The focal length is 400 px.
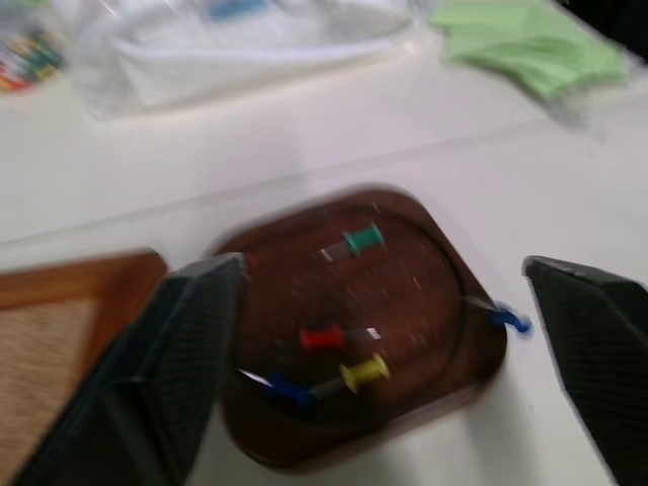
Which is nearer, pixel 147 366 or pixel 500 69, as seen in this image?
pixel 147 366

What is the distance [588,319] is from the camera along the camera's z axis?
0.075 metres

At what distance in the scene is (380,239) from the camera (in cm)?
17.2

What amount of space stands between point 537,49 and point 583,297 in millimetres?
235

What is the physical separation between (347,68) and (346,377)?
8.38 inches

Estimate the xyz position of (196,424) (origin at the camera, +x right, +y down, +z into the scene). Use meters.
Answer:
(-0.022, 0.032, 0.070)

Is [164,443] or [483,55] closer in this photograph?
[164,443]

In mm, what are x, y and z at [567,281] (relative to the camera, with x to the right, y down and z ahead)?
(52, 8, 83)

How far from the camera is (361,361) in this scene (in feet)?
0.455

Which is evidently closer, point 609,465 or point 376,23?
point 609,465

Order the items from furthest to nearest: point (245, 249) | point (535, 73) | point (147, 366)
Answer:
point (535, 73), point (245, 249), point (147, 366)

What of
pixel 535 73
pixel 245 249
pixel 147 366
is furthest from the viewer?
pixel 535 73

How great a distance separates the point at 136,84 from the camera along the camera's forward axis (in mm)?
250

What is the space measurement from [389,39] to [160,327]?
0.276 meters

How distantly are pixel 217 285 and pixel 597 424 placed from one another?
0.079 m

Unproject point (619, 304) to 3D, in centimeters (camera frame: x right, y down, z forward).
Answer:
(5.2, 1.1, 6.8)

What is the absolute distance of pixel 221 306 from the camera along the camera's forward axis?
0.087m

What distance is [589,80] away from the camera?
0.766 feet

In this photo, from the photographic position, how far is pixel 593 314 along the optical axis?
7.3cm

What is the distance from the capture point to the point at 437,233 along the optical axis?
170 millimetres

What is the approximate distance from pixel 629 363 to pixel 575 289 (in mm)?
19

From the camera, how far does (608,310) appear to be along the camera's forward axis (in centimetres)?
6.9
